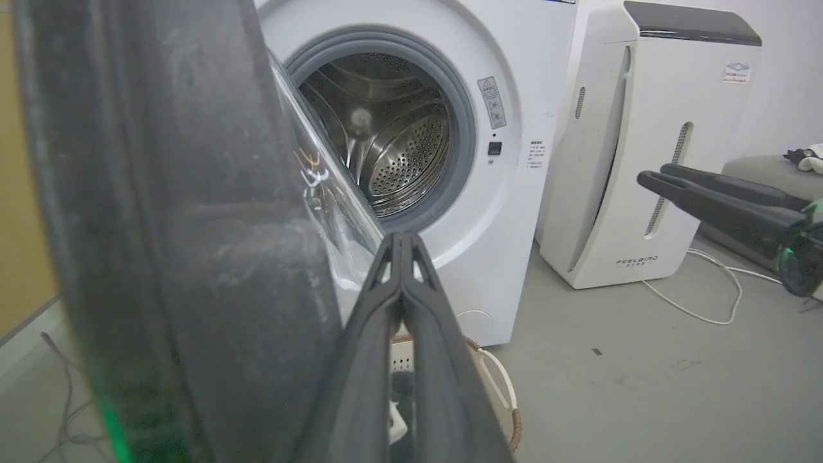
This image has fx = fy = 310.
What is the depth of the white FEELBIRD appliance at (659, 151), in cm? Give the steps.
True span ≈ 41.5 cm
Endpoints: (565, 128), (722, 167)
Span in pixels = √((722 − 565)² + (167 − 128)²) = 162 px
Distance = focal length × true span / span in pixels = 310 × 41.5 / 162 = 79.4 cm
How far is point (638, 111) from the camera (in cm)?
69.2
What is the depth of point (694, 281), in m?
0.967
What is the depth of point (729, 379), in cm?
65.0
